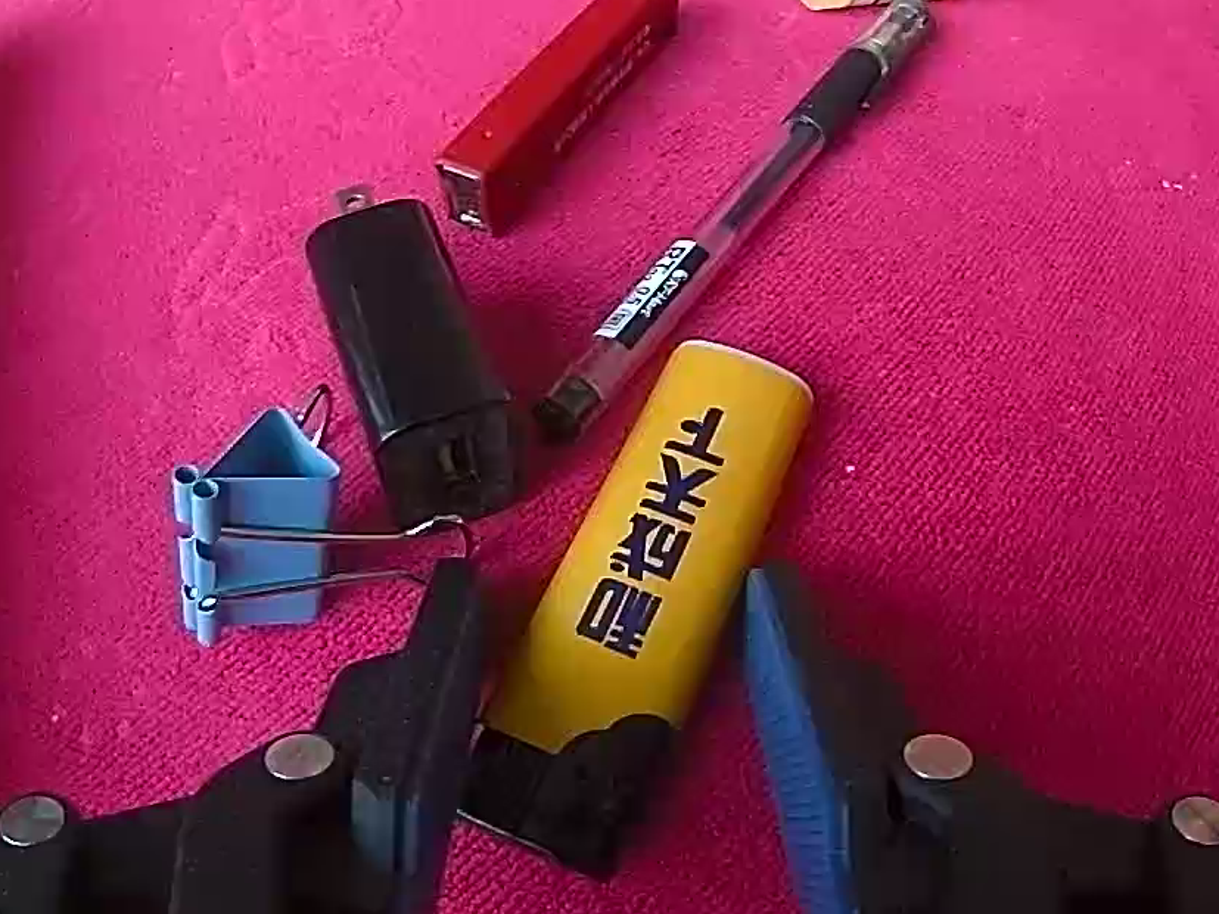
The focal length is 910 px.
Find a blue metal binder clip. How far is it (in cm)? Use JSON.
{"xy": [255, 538], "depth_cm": 11.0}
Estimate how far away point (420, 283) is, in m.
0.126
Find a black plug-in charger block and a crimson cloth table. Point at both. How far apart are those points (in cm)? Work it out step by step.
Black plug-in charger block: at (417, 361), depth ≈ 11.8 cm
Crimson cloth table: at (1066, 295), depth ≈ 15.7 cm
Gap in the image plane ≈ 11.3 cm
Depth gap = 15.7 − 11.8 = 3.9 cm
Total distance = √(gap in the image plane² + depth gap²) = √(11.3² + 3.9²) = 12.0 cm
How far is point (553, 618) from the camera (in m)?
0.113
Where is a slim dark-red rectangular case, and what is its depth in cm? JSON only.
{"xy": [565, 96], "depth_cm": 17.1}
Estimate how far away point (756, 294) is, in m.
0.158
